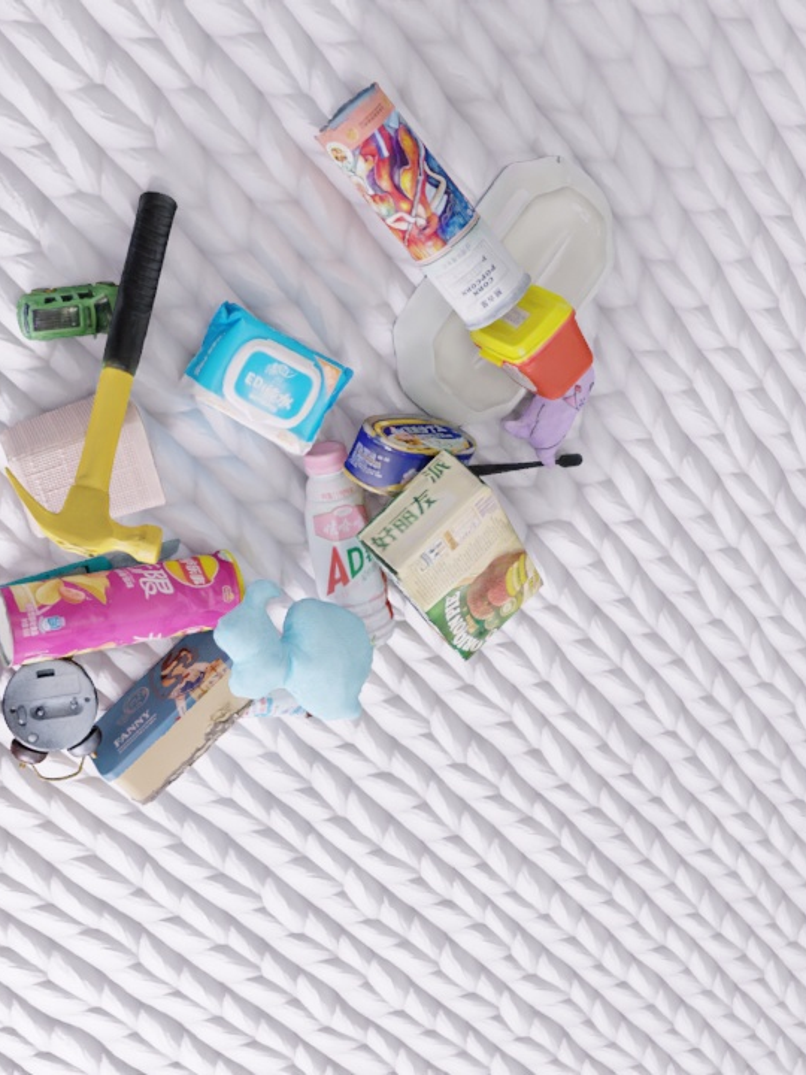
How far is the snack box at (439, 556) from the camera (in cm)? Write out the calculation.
Edge pixels: (401, 490), (518, 611)
Real size: about 15.6 cm
Apparent size = sqrt((518 - 401)^2 + (611 - 490)^2) = 168 px
Focal length: about 1370 px
Depth = focal length * real size / apparent size = 1370 * 15.6 / 168 = 127.2 cm
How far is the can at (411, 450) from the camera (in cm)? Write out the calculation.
Edge pixels: (353, 478), (460, 427)
Real size: about 10.7 cm
Apparent size = sqrt((460 - 353)^2 + (478 - 427)^2) = 119 px
Depth = focal length * real size / apparent size = 1370 * 10.7 / 119 = 123.2 cm
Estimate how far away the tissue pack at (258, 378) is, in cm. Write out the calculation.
Edge pixels: (203, 336), (330, 409)
Real size: about 12.6 cm
Apparent size = sqrt((330 - 203)^2 + (409 - 336)^2) = 146 px
Depth = focal length * real size / apparent size = 1370 * 12.6 / 146 = 118.2 cm
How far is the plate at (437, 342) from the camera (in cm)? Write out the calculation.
Edge pixels: (588, 175), (421, 409)
Real size: about 26.7 cm
Apparent size = sqrt((588 - 421)^2 + (409 - 175)^2) = 287 px
Depth = focal length * real size / apparent size = 1370 * 26.7 / 287 = 127.5 cm
